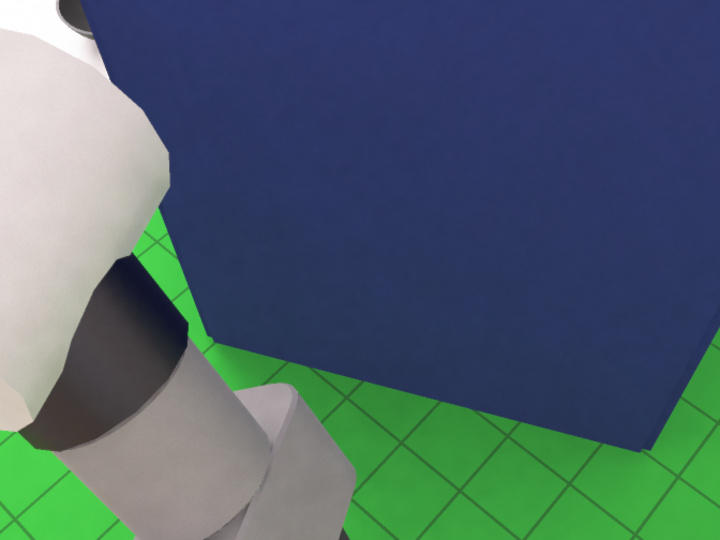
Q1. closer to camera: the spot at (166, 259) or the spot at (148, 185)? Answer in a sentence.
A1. The spot at (148, 185) is in front.

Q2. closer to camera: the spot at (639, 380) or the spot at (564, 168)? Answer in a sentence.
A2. The spot at (564, 168) is in front.

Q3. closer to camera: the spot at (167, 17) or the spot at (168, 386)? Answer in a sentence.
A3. The spot at (168, 386) is in front.

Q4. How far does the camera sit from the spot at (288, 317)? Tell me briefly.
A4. Close to 23.8in.

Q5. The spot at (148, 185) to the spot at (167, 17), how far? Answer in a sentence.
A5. It's about 5.1in.

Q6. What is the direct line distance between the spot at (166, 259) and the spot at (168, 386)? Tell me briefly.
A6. Straight line: 16.3in.

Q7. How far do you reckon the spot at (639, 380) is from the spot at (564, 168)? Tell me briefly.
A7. Close to 7.3in.

